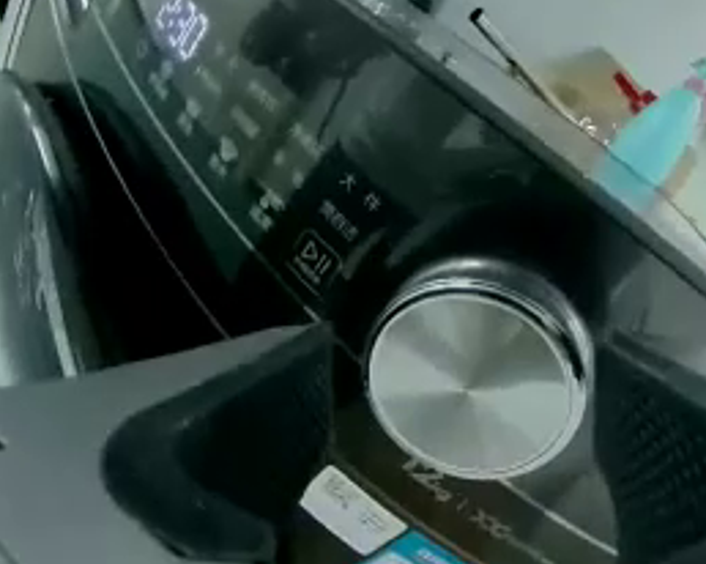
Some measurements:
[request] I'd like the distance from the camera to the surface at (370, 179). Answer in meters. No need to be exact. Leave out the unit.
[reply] 0.13
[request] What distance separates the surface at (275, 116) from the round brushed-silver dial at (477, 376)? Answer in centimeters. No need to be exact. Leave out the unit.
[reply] 10
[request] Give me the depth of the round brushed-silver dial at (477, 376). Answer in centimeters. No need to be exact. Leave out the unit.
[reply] 11
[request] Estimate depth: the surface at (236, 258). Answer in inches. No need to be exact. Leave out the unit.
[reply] 6
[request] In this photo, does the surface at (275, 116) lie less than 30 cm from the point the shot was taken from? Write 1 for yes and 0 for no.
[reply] 1
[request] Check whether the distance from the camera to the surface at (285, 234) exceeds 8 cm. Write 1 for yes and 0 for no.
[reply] 1
